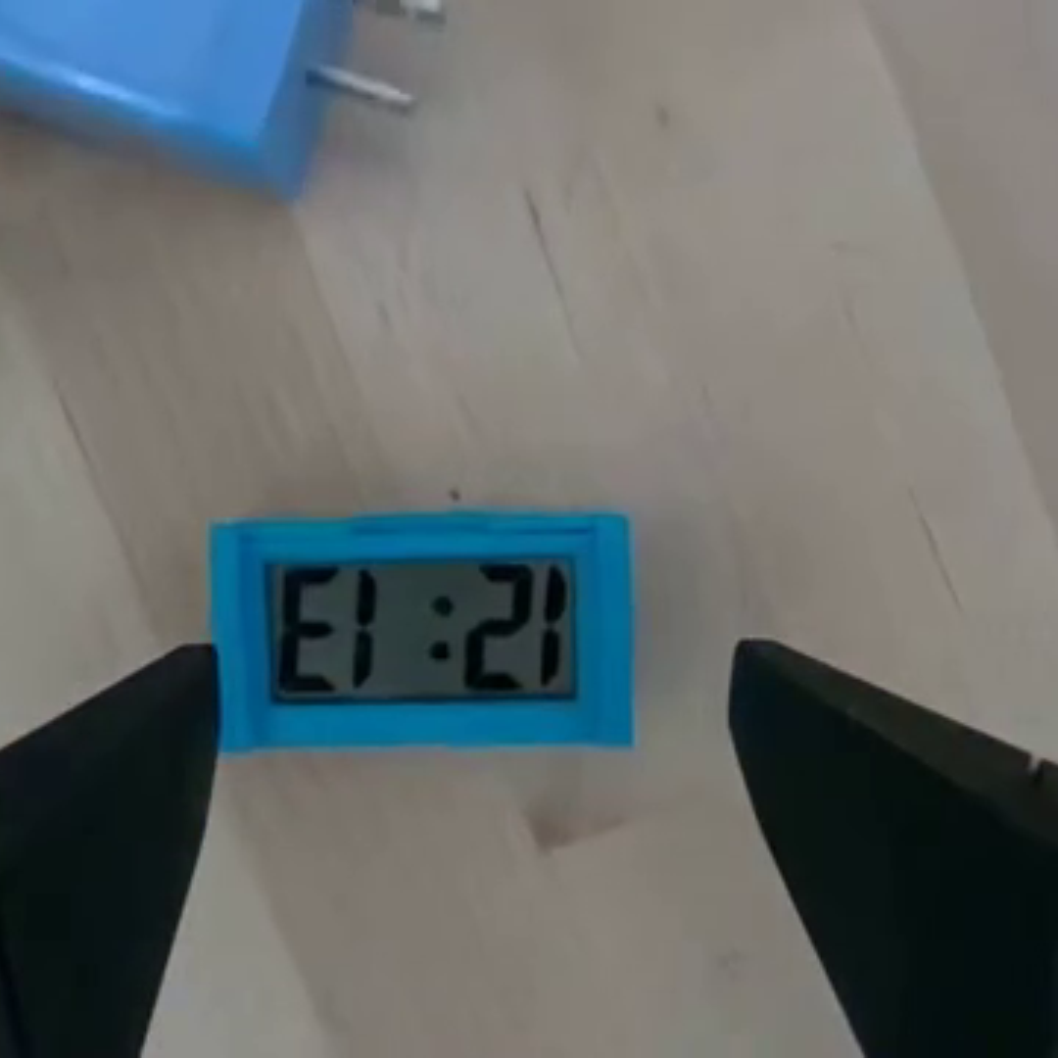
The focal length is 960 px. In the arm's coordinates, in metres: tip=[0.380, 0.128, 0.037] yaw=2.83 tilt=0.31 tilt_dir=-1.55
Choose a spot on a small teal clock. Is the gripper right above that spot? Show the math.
Small teal clock: pixel (427, 630)
Spot straight below the gripper: (489, 631)
Gap right in the picture ≈ -0.009 m
Gap up in the picture ≈ 0.000 m
Picture right, in the arm's axes = (cos(yaw), sin(yaw)) = (cos(2.83), sin(2.83)) = (-0.952, 0.307)
Picture up, in the arm's axes = (-sin(yaw), cos(yaw)) = (-0.307, -0.952)
Move = gap right × picture right + gap up × picture up = -0.009 × (-0.952, 0.307) + 0.000 × (-0.307, -0.952) = (0.009, -0.003) m
Goal = tip + move = (0.380, 0.128) + (0.009, -0.003) = (0.389, 0.125) m
Distance to move = √(0.009² + (-0.003)²) = 0.009 m
Lined up (within 0.02 m)? 0.009 < 0.02, so yes
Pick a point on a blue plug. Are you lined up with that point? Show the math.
Blue plug: pixel (168, 63)
Spot straight below the gripper: (489, 631)
Gap right in the picture ≈ -0.043 m
Gap up in the picture ≈ 0.079 m
Picture right, in the arm's axes = (cos(yaw), sin(yaw)) = (cos(2.83), sin(2.83)) = (-0.952, 0.307)
Picture up, in the arm's axes = (-sin(yaw), cos(yaw)) = (-0.307, -0.952)
Move = gap right × picture right + gap up × picture up = -0.043 × (-0.952, 0.307) + 0.079 × (-0.307, -0.952) = (0.017, -0.088) m
Goal = tip + move = (0.380, 0.128) + (0.017, -0.088) = (0.397, 0.040) m
Distance to move = √(0.017² + (-0.088)²) = 0.090 m
Lined up (within 0.02 m)? 0.090 ≥ 0.02, so no
